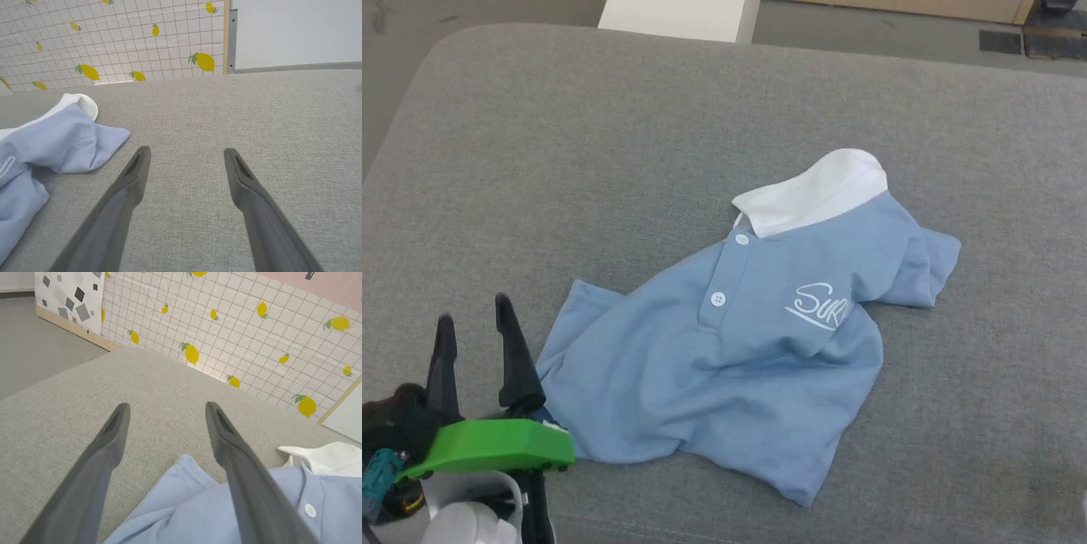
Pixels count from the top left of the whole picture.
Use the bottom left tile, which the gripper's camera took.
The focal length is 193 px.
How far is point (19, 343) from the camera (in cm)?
102.7
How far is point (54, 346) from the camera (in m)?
1.09
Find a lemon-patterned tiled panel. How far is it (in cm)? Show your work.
Pixel: (244, 319)
Opposite edges: (107, 277), (360, 375)
Size in the image = sqrt((360 - 107)^2 + (375 - 277)^2) = 271 px
Physical size: about 120.9 cm
Depth = focal length * physical size / size in the image = 193 * 120.9 / 271 = 86.1 cm
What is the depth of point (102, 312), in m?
1.08
